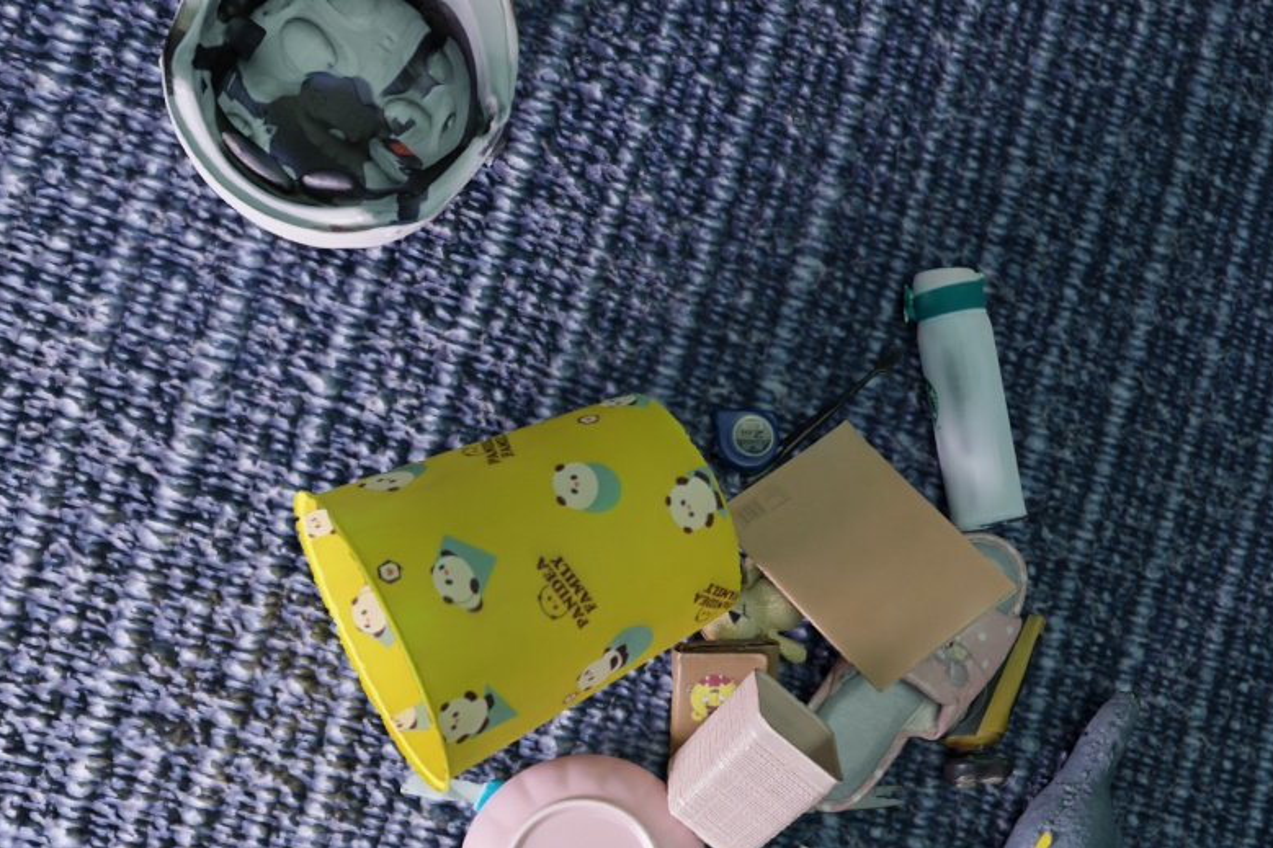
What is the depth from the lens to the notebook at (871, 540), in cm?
121.3
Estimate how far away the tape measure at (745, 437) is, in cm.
123.7
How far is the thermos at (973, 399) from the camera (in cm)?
128.4
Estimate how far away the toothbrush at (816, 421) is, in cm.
126.8
